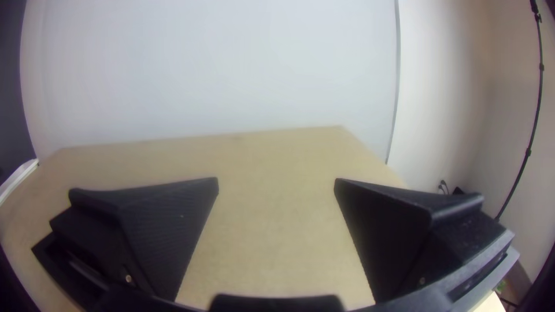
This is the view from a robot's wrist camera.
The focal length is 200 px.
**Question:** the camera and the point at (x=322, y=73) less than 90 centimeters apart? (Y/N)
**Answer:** Y

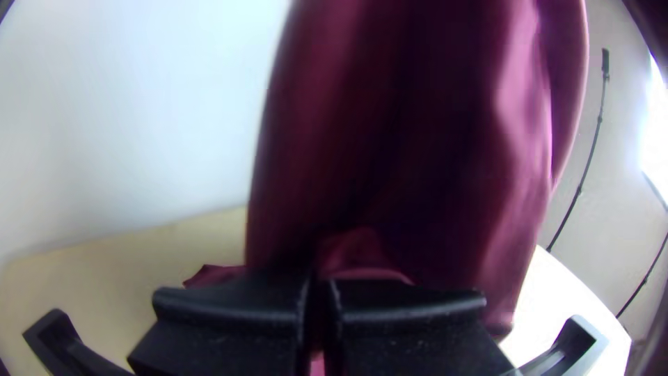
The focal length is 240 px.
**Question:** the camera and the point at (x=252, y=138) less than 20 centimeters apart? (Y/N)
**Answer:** N

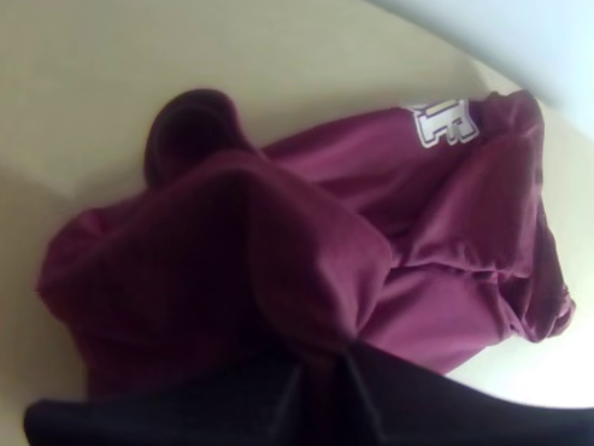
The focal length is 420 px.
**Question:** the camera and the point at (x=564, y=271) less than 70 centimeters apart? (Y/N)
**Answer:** Y

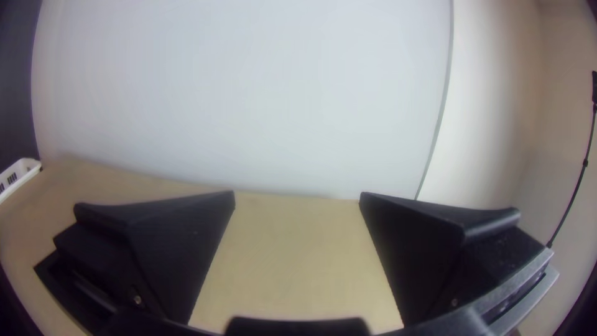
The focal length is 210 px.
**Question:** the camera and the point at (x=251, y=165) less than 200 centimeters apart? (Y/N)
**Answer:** Y

